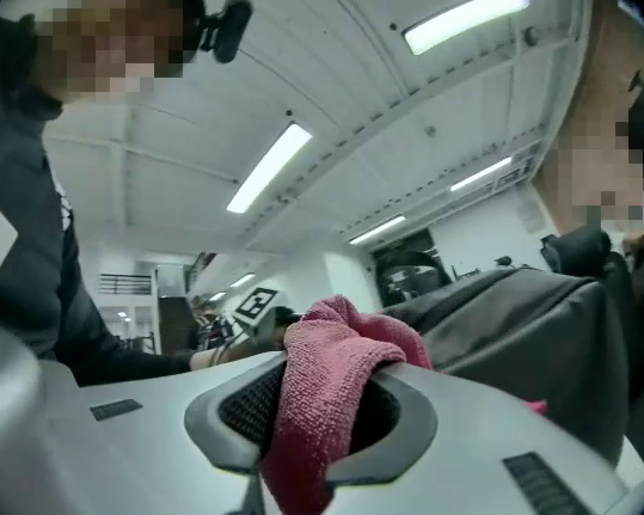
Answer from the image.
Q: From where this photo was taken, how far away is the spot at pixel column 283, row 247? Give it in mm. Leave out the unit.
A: 4379
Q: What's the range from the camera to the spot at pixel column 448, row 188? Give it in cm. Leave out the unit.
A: 300.2
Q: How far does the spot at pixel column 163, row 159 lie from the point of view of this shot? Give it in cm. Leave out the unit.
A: 137.2
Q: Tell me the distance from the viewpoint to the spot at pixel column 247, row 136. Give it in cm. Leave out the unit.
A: 155.7
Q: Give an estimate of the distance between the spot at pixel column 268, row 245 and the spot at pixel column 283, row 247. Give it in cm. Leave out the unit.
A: 44.6
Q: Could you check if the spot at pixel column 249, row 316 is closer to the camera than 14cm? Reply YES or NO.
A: NO.
